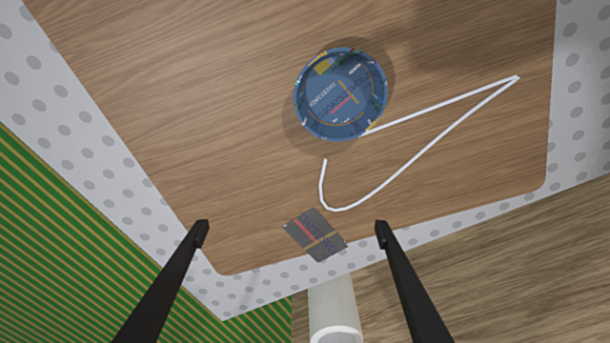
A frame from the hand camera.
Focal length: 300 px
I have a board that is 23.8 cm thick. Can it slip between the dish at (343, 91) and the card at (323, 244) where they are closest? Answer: no
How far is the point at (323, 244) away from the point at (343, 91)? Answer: 21.5 cm
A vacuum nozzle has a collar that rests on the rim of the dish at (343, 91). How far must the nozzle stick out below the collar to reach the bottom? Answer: 2.4 cm
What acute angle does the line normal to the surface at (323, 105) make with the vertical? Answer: 0°
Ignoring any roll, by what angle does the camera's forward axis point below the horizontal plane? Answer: 60°
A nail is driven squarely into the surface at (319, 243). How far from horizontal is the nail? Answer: 90°
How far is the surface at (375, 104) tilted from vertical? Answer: 20°
